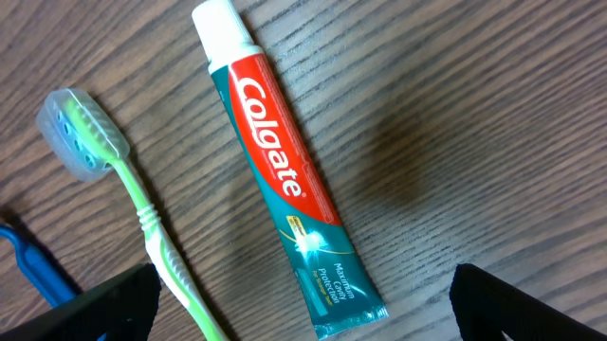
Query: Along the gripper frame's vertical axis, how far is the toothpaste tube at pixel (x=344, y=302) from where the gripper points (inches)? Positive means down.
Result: 1.5
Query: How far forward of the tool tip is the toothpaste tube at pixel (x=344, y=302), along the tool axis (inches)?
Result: 1.0
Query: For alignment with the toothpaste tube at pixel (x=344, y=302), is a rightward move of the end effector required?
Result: Yes.
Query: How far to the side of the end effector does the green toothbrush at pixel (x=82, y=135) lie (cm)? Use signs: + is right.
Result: -9.1
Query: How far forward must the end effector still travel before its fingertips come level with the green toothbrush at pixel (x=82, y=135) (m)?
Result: 0.049
